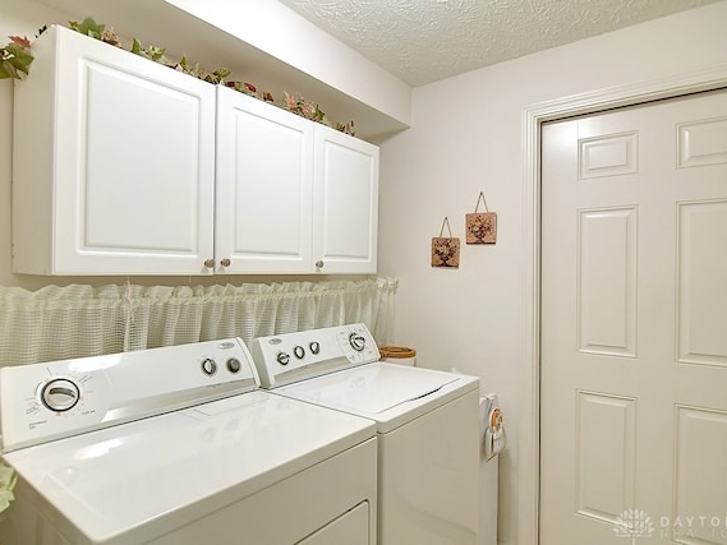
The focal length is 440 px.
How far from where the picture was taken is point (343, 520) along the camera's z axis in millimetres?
1059

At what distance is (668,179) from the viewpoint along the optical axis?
182 cm

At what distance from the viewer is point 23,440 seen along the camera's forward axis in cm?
98

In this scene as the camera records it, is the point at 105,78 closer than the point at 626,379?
Yes

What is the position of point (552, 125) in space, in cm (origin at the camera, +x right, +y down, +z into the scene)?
(90, -70, 209)

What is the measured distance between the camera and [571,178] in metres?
2.04

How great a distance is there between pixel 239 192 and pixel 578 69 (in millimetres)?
1592

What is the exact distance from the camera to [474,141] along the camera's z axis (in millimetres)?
2240

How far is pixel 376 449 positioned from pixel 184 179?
982 mm

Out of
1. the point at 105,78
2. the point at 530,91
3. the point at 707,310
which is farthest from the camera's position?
the point at 530,91

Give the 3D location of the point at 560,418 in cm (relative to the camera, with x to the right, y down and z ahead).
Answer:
(93, 69, 207)

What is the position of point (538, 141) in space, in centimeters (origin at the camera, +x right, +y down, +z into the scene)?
(84, -63, 210)

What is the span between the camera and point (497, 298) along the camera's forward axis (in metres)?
2.16

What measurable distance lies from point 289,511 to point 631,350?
5.41 feet

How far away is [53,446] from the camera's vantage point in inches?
39.8

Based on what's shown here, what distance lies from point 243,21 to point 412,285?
1506 mm

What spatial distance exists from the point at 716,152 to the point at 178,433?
7.05ft

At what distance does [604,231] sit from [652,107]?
543 mm

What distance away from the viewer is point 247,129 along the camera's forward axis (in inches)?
59.7

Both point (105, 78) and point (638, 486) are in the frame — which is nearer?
point (105, 78)

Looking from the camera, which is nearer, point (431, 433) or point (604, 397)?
point (431, 433)

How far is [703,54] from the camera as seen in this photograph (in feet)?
5.57

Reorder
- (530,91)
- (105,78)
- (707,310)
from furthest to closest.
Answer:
(530,91) > (707,310) > (105,78)
